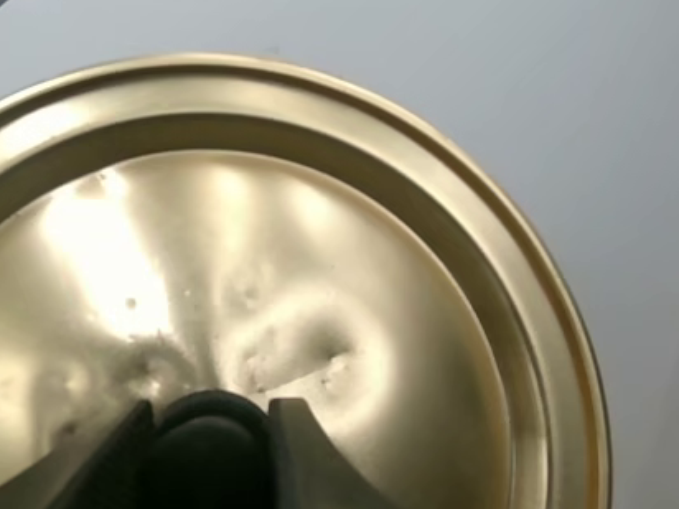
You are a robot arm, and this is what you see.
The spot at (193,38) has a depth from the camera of 388 mm.
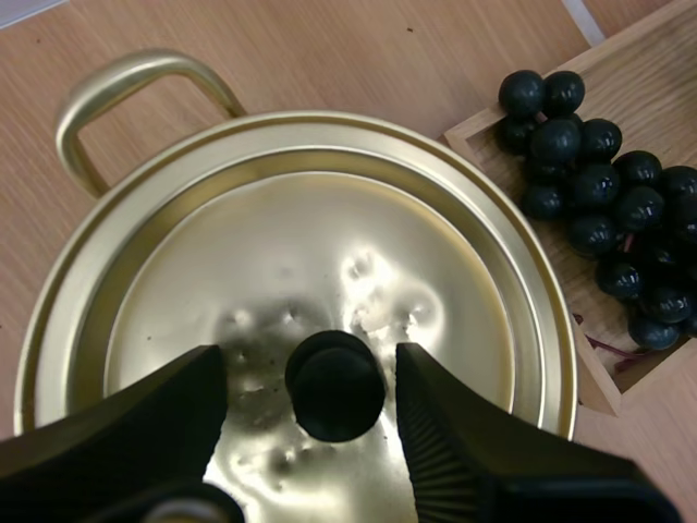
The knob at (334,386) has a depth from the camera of 106 mm.
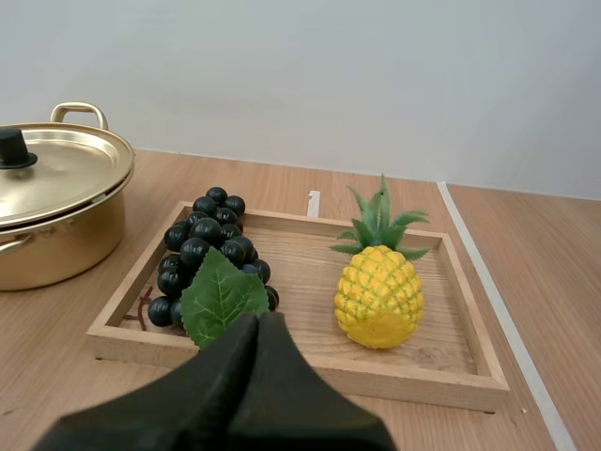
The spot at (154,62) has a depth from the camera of 427 mm.
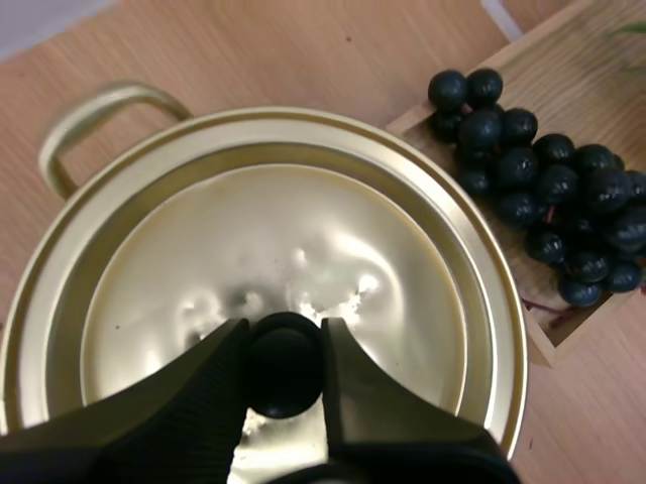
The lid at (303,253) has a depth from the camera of 152 mm.
